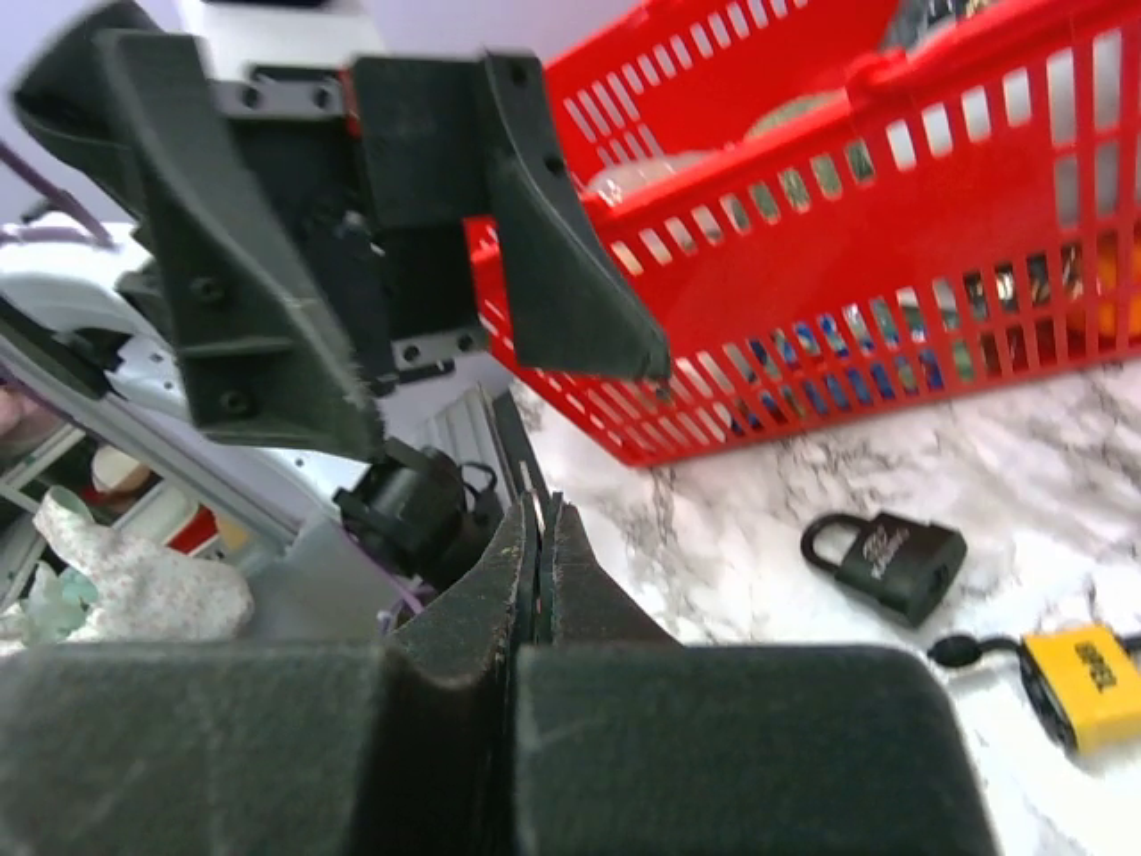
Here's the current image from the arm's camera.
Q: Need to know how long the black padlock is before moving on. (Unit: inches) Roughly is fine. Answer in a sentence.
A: I'd guess 3 inches.
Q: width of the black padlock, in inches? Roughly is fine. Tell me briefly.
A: About 2 inches across.
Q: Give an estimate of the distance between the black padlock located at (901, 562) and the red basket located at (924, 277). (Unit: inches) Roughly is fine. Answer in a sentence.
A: That's roughly 6 inches.
